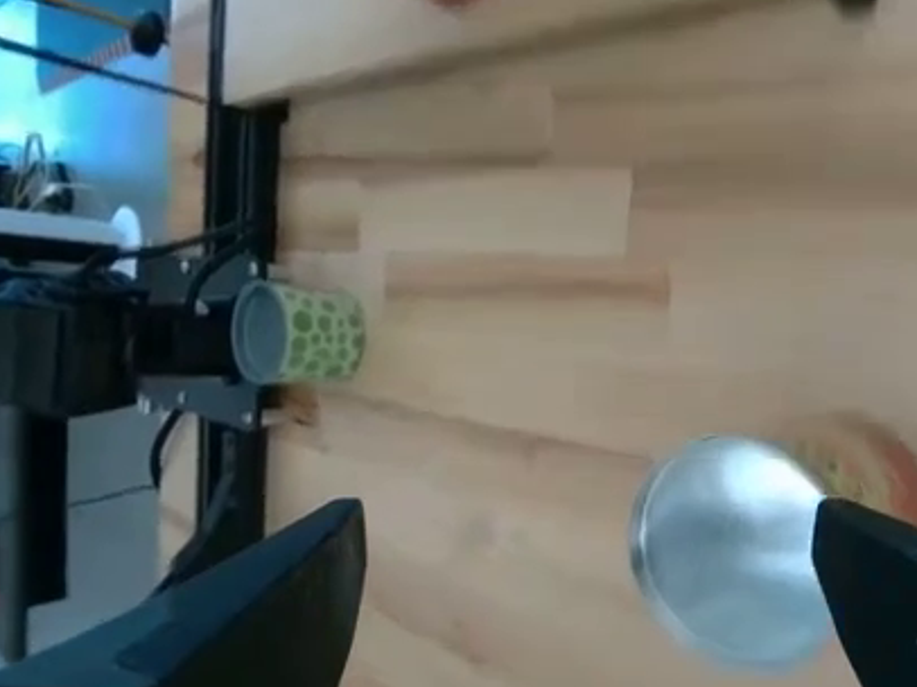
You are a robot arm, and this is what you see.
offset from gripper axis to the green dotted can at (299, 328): 0.149 m to the left, then 0.058 m down
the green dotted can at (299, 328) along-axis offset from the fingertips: 0.330 m
